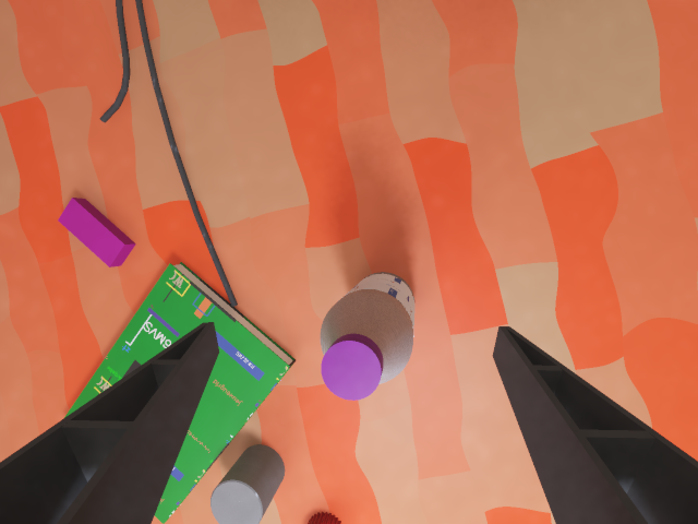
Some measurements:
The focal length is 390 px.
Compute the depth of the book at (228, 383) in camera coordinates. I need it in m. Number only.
0.379
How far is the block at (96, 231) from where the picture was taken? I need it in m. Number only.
0.394
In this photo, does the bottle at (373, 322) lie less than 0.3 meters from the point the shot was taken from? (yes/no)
Yes.
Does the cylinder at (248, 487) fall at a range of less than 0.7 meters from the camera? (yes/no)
Yes.
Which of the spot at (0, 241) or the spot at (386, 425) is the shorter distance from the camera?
spot at (386, 425)
